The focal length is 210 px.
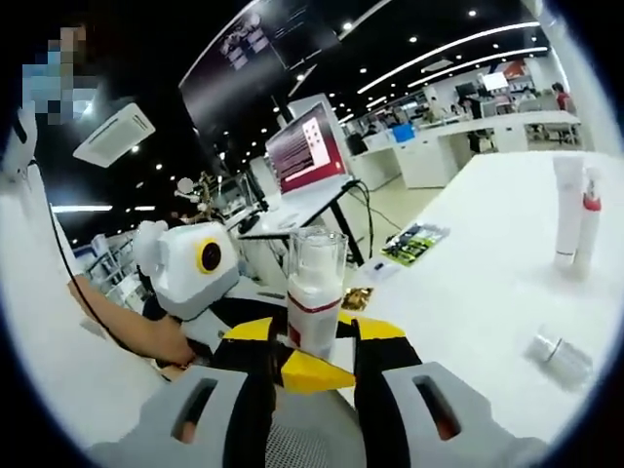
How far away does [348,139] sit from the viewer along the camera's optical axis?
348.2 centimetres

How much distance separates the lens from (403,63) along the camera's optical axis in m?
3.614

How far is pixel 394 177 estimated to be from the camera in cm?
373.8

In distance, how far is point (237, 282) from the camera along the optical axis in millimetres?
184

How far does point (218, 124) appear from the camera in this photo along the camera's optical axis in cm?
60.7

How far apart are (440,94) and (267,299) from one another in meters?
6.696

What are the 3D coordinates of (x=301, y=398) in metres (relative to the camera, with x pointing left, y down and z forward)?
(0.018, 0.250, 0.230)

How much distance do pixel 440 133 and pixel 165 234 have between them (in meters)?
3.021

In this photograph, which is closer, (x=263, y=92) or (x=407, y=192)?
(x=263, y=92)

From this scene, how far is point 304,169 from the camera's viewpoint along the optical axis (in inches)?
25.51

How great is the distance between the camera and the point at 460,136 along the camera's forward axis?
238.0cm

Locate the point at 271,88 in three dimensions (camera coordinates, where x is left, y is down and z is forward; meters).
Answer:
(0.122, -0.410, 0.485)

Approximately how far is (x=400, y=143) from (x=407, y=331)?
2904 mm

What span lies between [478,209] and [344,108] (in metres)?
5.361

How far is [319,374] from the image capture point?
10.5 cm

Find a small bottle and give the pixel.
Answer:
(558, 357)

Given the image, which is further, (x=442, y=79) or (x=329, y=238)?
(x=442, y=79)

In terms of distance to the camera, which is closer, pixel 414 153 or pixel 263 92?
pixel 263 92
